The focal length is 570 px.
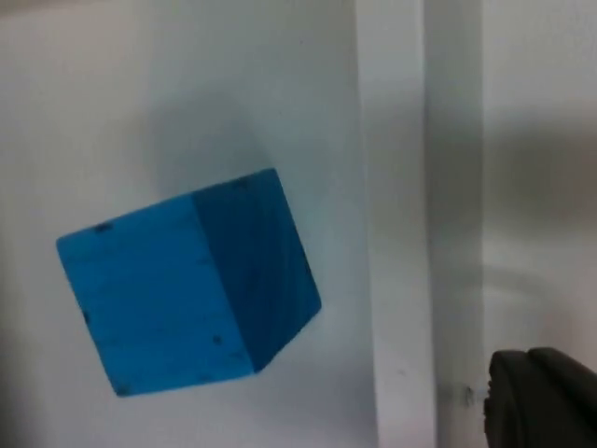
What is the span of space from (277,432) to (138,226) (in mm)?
114

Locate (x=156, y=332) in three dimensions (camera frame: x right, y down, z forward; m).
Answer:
(-0.040, 0.027, 0.158)

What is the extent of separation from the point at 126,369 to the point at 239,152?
0.08 meters

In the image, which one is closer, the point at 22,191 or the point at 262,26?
the point at 262,26

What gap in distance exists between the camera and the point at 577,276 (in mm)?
159

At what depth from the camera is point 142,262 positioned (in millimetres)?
154

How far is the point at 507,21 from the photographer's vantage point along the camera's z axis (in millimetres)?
153

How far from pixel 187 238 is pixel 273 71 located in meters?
0.07

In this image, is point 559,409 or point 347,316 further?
point 347,316

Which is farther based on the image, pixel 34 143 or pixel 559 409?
pixel 34 143

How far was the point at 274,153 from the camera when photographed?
0.647 feet

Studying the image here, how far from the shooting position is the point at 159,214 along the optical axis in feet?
0.49

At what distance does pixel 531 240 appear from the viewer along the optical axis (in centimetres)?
16.3

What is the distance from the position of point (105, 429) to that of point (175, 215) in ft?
0.48

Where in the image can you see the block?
[187, 280]

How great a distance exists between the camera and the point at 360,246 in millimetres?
190

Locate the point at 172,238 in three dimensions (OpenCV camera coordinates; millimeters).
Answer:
(-34, 1, 149)

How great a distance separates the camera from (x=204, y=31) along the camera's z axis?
0.20 meters
